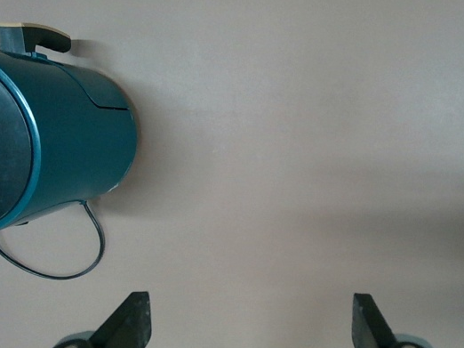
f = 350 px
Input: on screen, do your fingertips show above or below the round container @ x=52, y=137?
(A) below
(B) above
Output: (A) below
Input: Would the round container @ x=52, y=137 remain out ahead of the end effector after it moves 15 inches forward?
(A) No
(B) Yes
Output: (A) No
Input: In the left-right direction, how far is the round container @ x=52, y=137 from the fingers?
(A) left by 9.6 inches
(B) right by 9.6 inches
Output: (A) left by 9.6 inches
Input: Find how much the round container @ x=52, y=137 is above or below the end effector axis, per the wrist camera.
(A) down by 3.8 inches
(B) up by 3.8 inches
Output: (B) up by 3.8 inches
